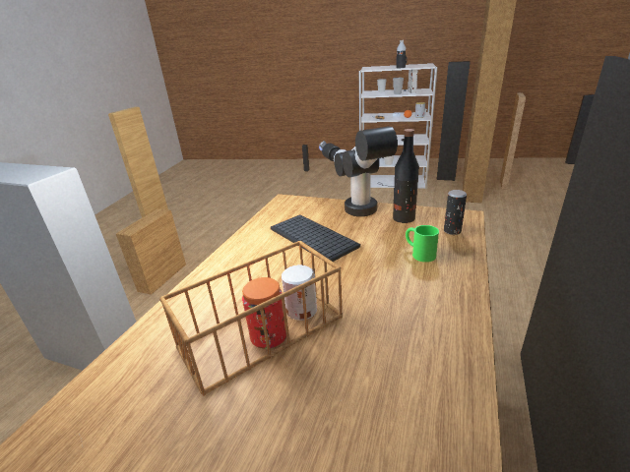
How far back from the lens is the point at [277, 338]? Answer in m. Approx. 0.770 m.
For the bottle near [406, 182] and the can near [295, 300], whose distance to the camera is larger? The bottle.
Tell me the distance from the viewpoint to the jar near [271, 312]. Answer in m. Approx. 0.732 m.
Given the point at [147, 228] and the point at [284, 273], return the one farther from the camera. The point at [147, 228].
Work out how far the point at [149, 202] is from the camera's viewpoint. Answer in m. Approx. 2.155 m.
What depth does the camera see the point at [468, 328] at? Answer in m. Approx. 0.794 m.
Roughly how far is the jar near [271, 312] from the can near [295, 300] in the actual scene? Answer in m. Approx. 0.097 m.
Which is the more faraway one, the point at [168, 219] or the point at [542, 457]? The point at [168, 219].
